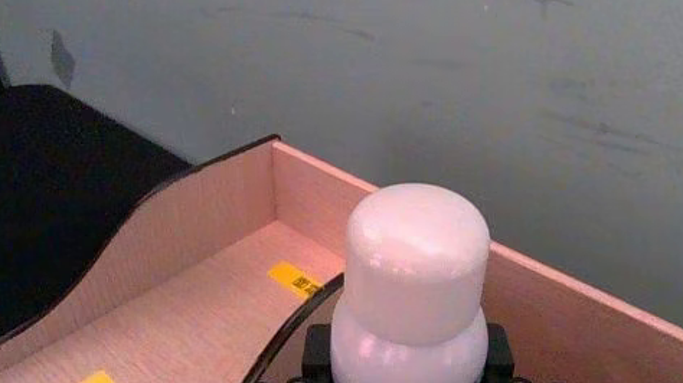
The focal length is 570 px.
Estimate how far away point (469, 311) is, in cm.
13.0
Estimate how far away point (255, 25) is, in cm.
43.8
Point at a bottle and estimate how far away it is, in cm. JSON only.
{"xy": [408, 331], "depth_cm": 12.6}
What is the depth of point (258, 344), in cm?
26.4
